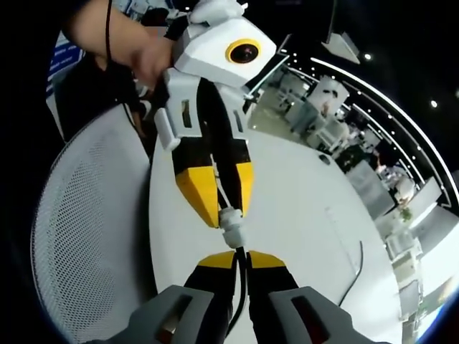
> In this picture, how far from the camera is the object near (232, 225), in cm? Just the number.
10.9
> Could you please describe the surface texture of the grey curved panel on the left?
A fine, mesh-like dotted texture
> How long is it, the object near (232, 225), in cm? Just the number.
3.2
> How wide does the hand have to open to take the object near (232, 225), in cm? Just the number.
1.6
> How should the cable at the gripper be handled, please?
Grip it gently and avoid sharp bends.
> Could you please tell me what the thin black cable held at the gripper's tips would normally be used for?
Carrying power or signals
